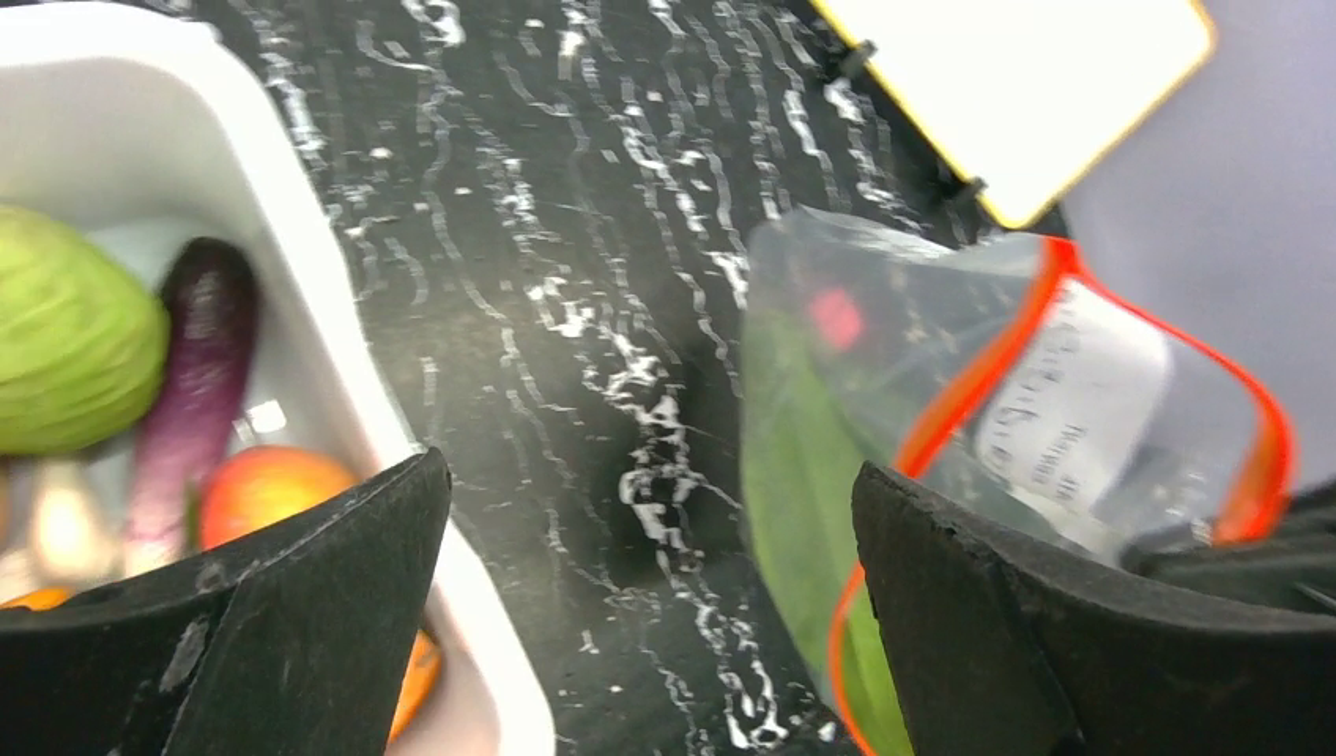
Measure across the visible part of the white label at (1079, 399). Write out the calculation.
Physical size ≈ 5.8 cm
Endpoints: (1024, 491), (1132, 315)
Size in the image = √((1132 − 1024)² + (491 − 315)²) = 206 px
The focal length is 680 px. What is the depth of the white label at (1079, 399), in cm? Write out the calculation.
Distance = focal length × physical size / size in the image = 680 × 5.8 / 206 = 19.1 cm
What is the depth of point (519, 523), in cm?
40.1
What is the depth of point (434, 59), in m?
0.402
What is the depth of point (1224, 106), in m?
0.571
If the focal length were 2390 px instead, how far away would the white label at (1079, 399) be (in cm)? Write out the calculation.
Distance = focal length × physical size / size in the image = 2390 × 5.8 / 206 = 67.3 cm
